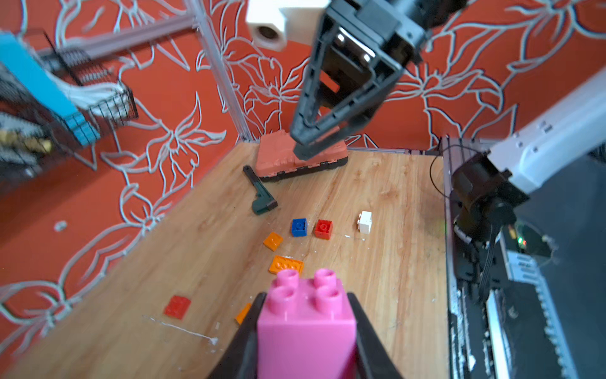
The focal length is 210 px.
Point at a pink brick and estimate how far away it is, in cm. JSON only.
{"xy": [306, 322], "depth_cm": 7.0}
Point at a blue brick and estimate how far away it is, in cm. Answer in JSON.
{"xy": [300, 223], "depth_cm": 48.7}
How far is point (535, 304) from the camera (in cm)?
31.1
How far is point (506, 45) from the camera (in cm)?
46.2
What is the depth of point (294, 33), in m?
0.210
